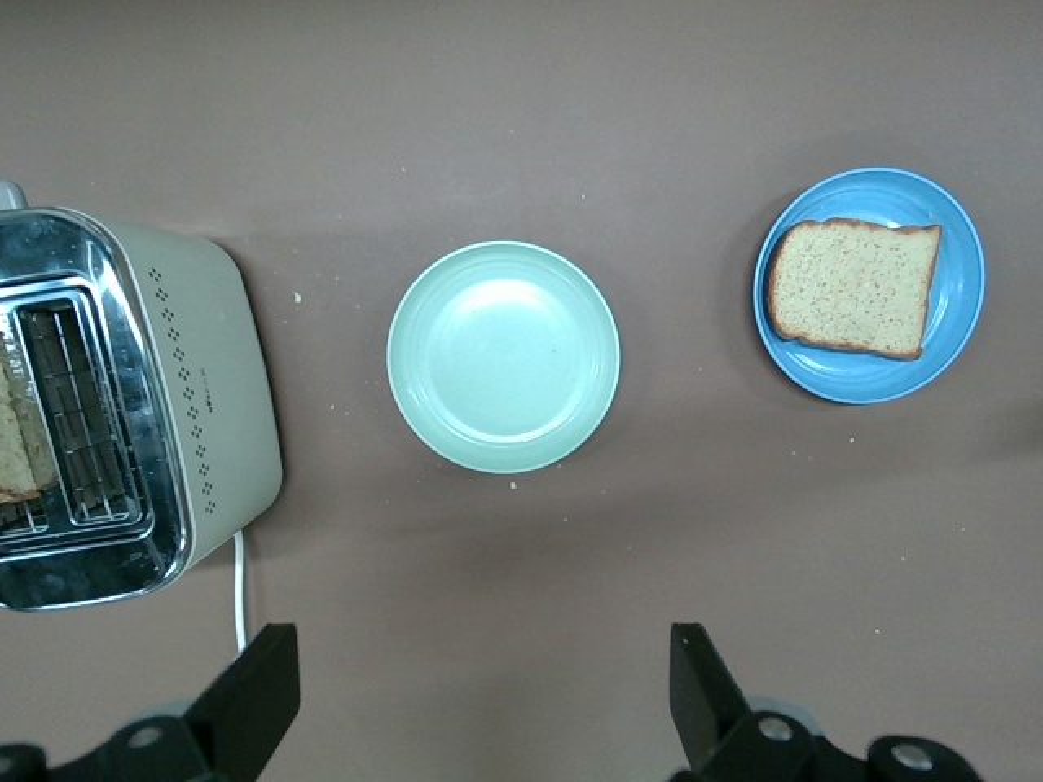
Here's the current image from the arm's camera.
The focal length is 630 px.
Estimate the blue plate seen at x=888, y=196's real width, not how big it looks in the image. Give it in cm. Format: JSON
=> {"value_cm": 20}
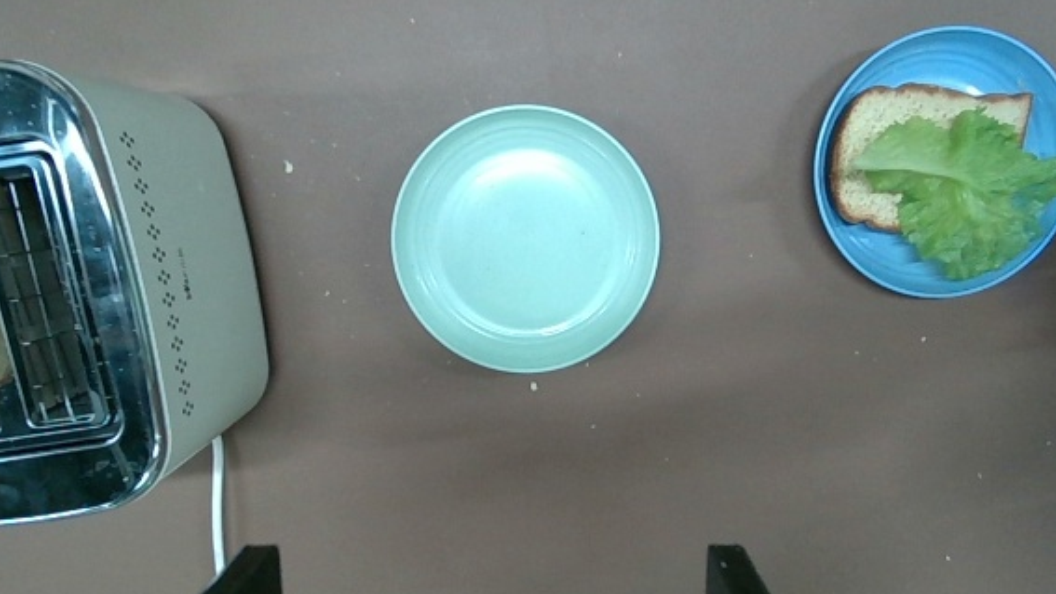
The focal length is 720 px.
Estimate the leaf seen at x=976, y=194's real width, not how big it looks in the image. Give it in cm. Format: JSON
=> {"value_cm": 11}
